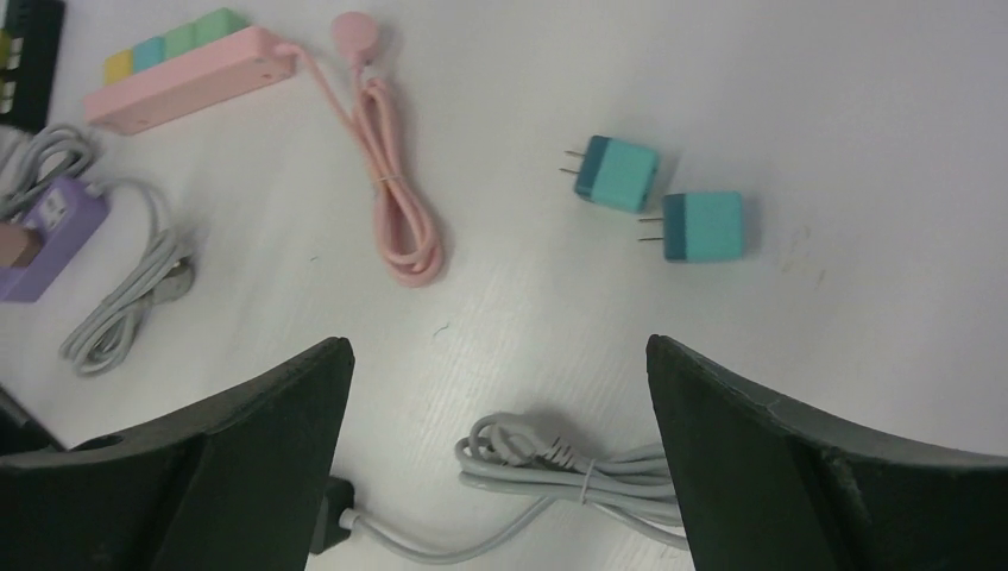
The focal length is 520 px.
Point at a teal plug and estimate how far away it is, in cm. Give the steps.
Pixel: (617, 171)
Edges: (598, 202), (617, 139)
Span in pixels = sqrt((617 - 598)**2 + (202 - 139)**2) = 66 px
Actual span ~ 4.2 cm
Depth = focal length * actual span / span in pixels = 520 * 4.2 / 66 = 33.1 cm
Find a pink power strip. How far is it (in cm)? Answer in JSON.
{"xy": [235, 64], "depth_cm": 43.3}
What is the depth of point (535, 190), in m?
0.375
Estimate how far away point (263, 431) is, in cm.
9.6
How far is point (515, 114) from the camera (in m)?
0.385
